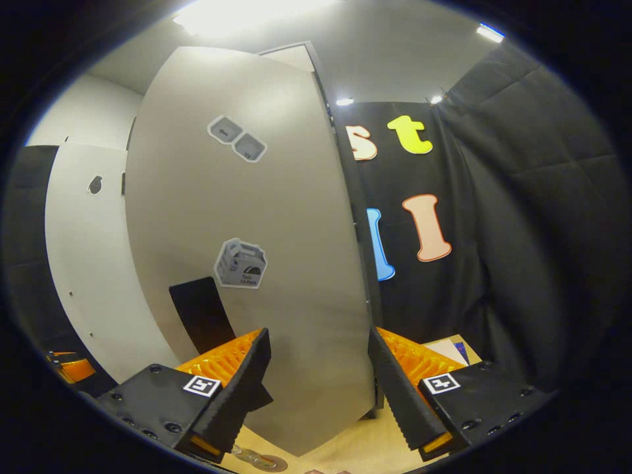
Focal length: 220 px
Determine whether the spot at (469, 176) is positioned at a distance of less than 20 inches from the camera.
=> no
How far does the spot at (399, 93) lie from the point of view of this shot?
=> The camera is 38.9 inches from the spot at (399, 93).
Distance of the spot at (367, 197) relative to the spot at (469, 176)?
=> About 21.4 inches apart.
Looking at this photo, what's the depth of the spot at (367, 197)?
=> That's 32.3 inches.
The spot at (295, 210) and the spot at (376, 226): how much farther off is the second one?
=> Looks like 20.2 inches.
